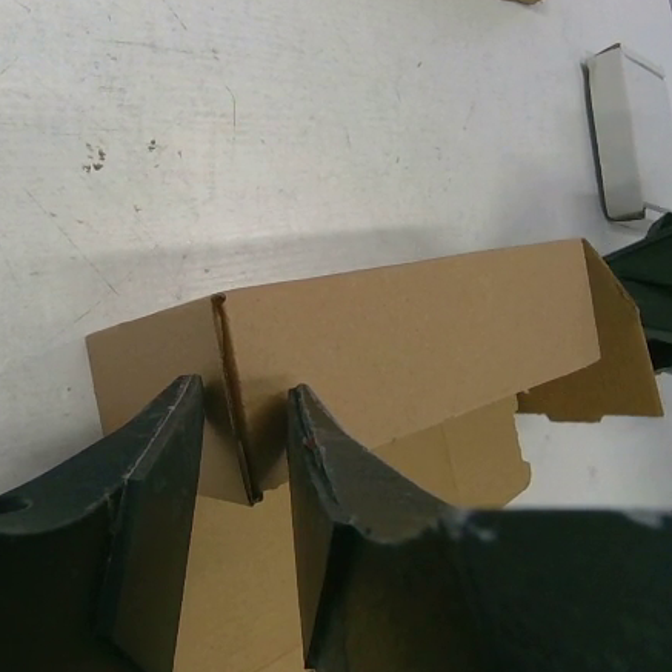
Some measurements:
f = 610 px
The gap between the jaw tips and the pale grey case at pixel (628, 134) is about 43.0 centimeters.
